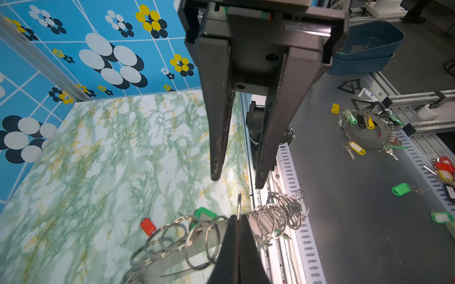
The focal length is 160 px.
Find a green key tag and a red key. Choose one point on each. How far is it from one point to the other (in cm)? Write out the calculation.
Green key tag: at (400, 189), depth: about 40.7 cm
Red key: at (147, 226), depth: about 40.3 cm
Offset across the image: about 65.1 cm
Depth offset = 40.7 - 40.3 = 0.4 cm
Distance = sqrt(offset across the image^2 + depth offset^2) = sqrt(65.1^2 + 0.4^2) = 65.1 cm
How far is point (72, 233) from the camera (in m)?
0.407
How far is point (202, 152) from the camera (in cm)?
51.2
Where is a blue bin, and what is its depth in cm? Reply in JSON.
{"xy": [378, 33], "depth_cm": 66.0}
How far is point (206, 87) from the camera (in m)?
0.095
